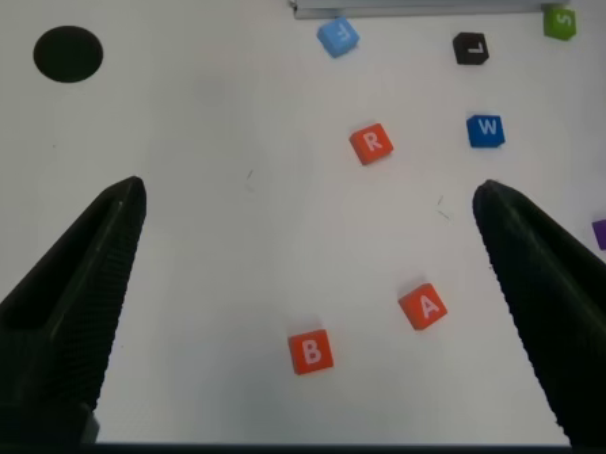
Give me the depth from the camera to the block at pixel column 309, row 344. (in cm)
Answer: 34.8 centimeters
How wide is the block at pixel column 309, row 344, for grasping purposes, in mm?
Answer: 31 millimeters
